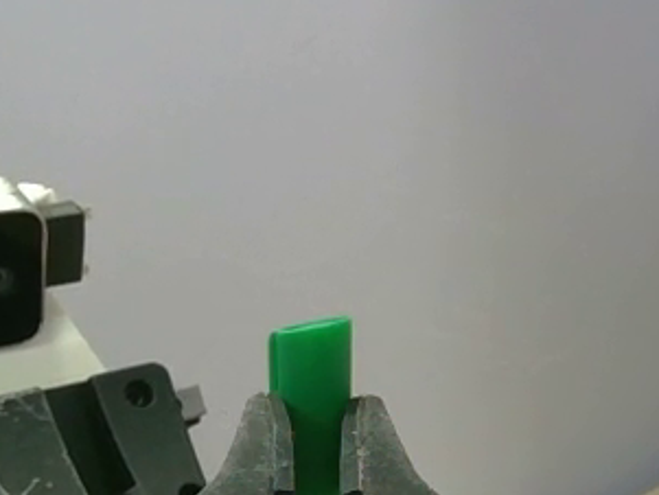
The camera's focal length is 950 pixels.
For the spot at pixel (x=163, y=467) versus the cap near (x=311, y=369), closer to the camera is the cap near (x=311, y=369).
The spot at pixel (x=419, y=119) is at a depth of 28 inches.
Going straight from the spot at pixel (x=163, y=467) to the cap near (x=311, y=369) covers 4 inches.
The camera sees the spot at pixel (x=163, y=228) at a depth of 28 inches.
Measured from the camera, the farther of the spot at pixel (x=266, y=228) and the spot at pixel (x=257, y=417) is the spot at pixel (x=266, y=228).
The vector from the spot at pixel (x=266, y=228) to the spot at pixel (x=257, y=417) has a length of 23 inches.
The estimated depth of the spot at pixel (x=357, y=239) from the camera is 29 inches.
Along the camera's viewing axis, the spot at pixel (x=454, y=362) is 30 inches out.
